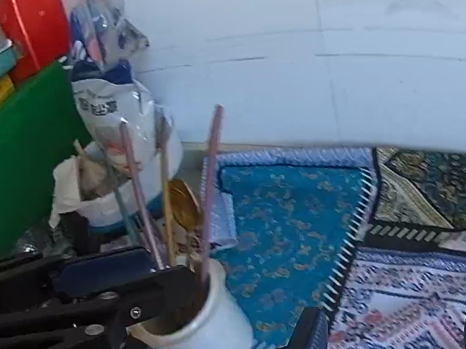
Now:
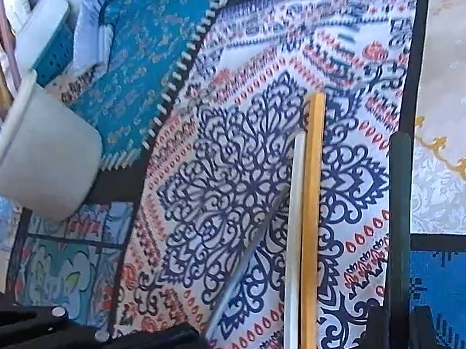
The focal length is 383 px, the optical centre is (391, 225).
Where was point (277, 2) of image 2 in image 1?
[412, 264]
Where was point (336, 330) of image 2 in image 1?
out of view
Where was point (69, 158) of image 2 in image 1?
[237, 341]
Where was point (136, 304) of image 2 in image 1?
out of view
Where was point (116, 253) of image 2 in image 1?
out of view
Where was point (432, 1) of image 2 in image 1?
out of view
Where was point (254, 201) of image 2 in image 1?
out of view
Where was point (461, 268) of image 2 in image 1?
out of view
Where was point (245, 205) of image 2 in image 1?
out of view
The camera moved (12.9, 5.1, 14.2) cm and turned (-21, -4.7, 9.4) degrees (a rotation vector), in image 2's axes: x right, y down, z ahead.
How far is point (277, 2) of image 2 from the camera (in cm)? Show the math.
Same point in image 1: (412, 264)
Lens distortion: too large to triangulate
Estimated depth ≈ 23.3 cm
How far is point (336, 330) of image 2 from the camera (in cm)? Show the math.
Same point in image 1: out of view, so can't triangulate
Estimated depth ≈ 15.0 cm
